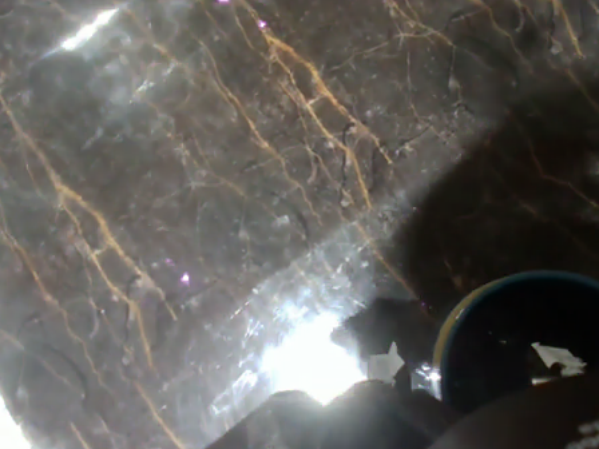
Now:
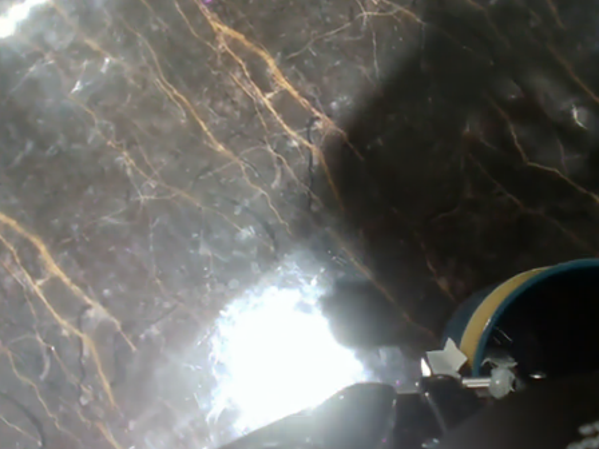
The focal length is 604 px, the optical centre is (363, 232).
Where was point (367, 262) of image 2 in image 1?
[388, 255]
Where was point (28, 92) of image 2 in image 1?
[103, 87]
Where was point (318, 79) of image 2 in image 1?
[356, 90]
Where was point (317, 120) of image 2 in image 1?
[352, 126]
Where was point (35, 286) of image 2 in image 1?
[93, 255]
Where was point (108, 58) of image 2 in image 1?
[174, 62]
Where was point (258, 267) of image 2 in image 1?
[290, 253]
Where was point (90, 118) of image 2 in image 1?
[154, 112]
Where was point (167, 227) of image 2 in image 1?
[212, 212]
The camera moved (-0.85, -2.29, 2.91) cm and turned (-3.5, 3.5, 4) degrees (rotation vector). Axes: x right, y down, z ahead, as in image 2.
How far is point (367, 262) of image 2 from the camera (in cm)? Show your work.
Match in image 1: (388, 255)
Lens distortion: small
With the camera's turn undone = (388, 255) rotated by (3.5, -3.5, -4) degrees = (351, 218)
Shift in y = 218 - 262 = -44 px
Pixels from centre = 218 - 232 = -14 px
Depth = (focal length · move down - pixels from centre · move ahead) / shift = (604 · (-2.29) - (-14) · 2.91) / (-44) = (-1383.16 - (-40.74)) / (-44) = -1342.42 / (-44) = 30.5 cm
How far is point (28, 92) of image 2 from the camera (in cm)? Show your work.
Match in image 1: (103, 87)
Lens distortion: small
With the camera's turn undone = (103, 87) rotated by (3.5, -3.5, -4) degrees = (42, 63)
Shift in y = 63 - 92 = -29 px
Pixels from centre = 63 - 232 = -169 px
Depth = (focal length · move down - pixels from centre · move ahead) / shift = (604 · (-2.29) - (-169) · 2.91) / (-29) = (-1383.16 - (-491.79)) / (-29) = -891.37 / (-29) = 30.7 cm
